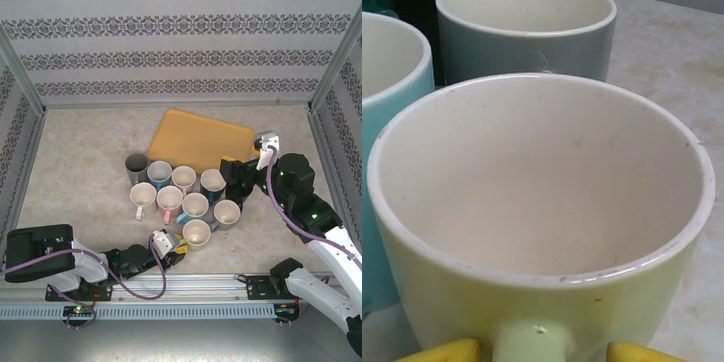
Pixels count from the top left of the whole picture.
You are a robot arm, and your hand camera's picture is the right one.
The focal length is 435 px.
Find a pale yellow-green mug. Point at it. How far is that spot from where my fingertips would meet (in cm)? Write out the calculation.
Where the fingertips would meet: at (544, 361), depth ~ 9.4 cm
Pale yellow-green mug: at (537, 189), depth ~ 15.3 cm
Ahead = object depth - fingertip depth = 15.3 - 9.4 = 5.9 cm
Right of the fingertips ~ -0.2 cm
Down from the fingertips ~ -3.9 cm
Distance = sqrt(ahead**2 + right**2 + down**2) = sqrt(5.9**2 + (-0.2)**2 + (-3.9)**2) = 7.1 cm
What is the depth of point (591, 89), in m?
0.131
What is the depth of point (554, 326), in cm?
8.0
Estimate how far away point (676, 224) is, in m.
0.109
